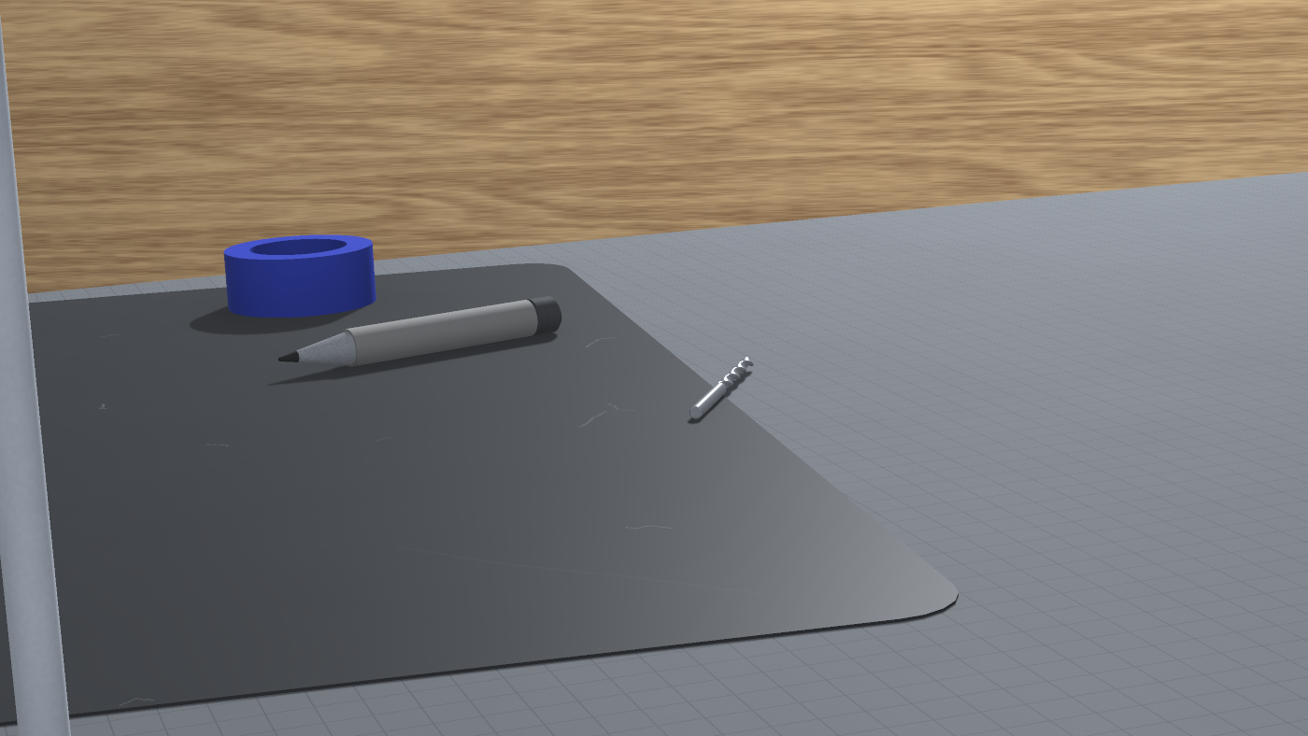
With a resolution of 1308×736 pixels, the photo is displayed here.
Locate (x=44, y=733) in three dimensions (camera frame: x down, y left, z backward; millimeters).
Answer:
(48, 80, -319)

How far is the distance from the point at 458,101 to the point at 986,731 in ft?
11.808

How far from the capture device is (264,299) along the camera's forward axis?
0.781 meters

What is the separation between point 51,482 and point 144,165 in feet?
11.641

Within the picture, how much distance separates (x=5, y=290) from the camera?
30.7cm

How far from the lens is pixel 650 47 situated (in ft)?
12.737

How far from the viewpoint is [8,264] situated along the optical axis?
12.08 inches

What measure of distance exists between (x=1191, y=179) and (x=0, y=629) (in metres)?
3.492

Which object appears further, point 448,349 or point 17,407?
point 448,349

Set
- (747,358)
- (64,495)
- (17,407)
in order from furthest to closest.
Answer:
(747,358)
(64,495)
(17,407)

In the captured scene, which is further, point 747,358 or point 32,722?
point 747,358

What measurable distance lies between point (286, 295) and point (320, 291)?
1.1 centimetres

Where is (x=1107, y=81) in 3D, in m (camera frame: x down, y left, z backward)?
(-0.448, -0.710, -3.794)

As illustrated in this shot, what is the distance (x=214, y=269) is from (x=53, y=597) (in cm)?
381.0

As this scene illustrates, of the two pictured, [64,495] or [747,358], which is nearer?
[64,495]

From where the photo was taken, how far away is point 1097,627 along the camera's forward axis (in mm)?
449

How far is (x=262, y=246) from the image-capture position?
2.656ft

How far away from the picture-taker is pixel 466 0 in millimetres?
3907

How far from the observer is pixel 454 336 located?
0.714 m

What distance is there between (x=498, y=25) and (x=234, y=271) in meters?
3.167

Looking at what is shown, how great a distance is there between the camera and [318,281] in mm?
780

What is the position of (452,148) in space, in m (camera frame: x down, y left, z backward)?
(-0.360, 0.329, -3.963)

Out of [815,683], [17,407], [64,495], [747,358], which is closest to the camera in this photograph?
[17,407]
